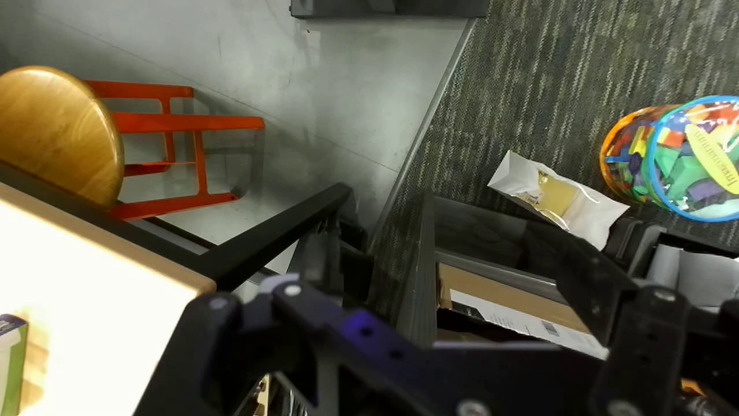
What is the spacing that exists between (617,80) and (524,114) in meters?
0.295

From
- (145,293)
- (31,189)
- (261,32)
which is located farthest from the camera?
(261,32)

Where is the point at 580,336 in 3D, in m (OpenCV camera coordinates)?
(0.278, 0.170, 0.559)

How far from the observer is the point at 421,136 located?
1391mm

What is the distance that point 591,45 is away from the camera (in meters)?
1.302

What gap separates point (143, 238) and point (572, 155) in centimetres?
126.4

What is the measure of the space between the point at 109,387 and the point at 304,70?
45.47 inches

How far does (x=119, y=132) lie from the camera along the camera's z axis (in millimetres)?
827

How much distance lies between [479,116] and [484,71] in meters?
0.138

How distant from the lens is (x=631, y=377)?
0.254 feet

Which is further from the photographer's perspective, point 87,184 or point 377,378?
point 87,184

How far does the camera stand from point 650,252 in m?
0.907

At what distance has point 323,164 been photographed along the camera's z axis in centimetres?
146.2

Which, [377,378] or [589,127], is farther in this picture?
[589,127]

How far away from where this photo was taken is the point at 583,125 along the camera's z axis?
134.2cm

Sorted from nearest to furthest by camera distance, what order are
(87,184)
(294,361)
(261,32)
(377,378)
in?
(377,378) < (294,361) < (87,184) < (261,32)

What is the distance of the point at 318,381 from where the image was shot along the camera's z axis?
0.329ft

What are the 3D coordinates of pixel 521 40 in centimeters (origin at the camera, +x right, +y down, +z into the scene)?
(47.0, -51.9, 131.2)

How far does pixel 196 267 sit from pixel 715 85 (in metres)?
1.555

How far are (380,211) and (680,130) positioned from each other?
863 mm

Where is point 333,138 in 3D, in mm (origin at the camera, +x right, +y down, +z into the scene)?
(-123, -239, 1445)

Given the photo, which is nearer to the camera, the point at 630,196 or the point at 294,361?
the point at 294,361

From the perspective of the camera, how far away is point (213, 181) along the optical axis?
60.45 inches
